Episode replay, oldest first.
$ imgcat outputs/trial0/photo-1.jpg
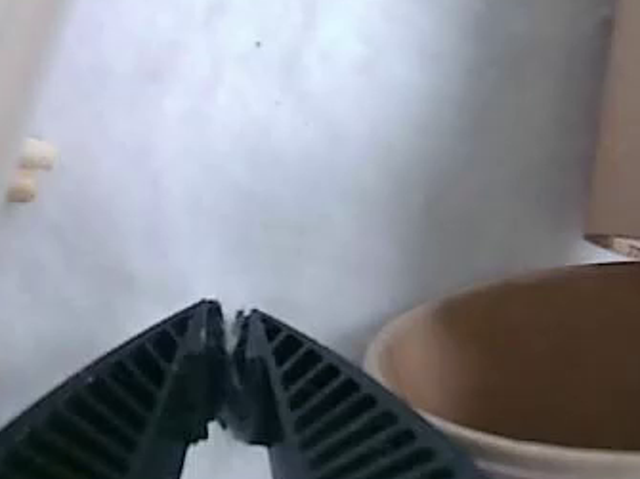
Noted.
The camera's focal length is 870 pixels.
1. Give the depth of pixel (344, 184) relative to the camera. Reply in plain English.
Looking through the camera, pixel (344, 184) is about 16cm away.
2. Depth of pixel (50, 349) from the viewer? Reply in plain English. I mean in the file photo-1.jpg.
Relative to the camera, pixel (50, 349) sits at a depth of 14cm.
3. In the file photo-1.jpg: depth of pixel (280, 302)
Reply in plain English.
The distance from the camera to pixel (280, 302) is 16cm.
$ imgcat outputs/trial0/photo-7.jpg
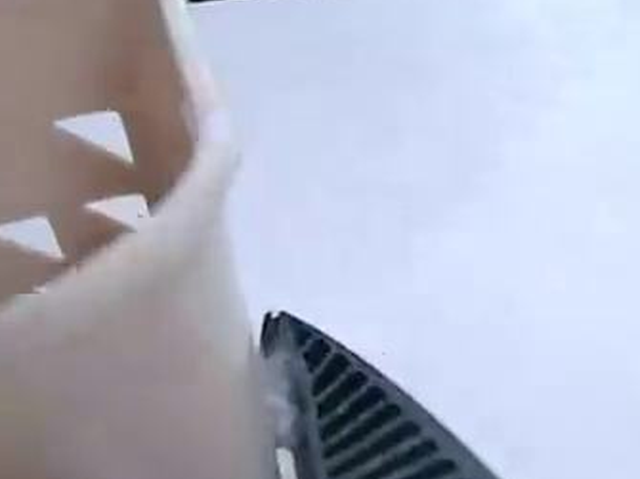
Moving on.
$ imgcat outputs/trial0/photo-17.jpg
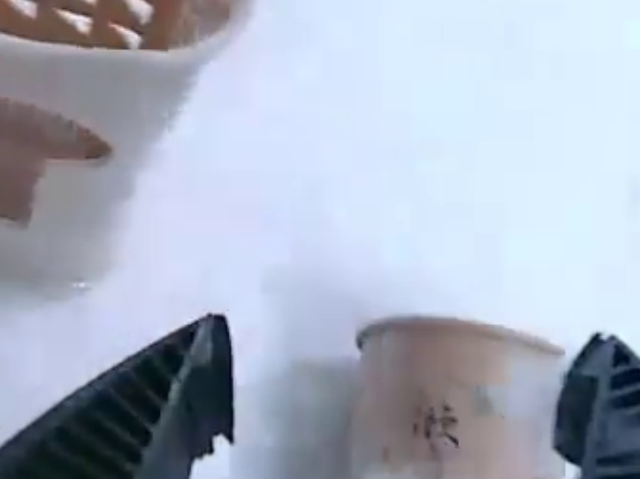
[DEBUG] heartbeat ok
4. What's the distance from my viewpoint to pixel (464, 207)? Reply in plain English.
Pixel (464, 207) lies at roughly 36cm from the camera.
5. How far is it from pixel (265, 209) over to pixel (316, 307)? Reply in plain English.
Pixel (265, 209) and pixel (316, 307) sit about 4cm from each other.
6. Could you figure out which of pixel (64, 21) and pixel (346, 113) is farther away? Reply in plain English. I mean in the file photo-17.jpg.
Between pixel (64, 21) and pixel (346, 113), the more distant from the lens is pixel (346, 113).
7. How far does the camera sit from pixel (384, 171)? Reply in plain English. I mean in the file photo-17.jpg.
Relative to the camera, pixel (384, 171) sits at a depth of 35cm.
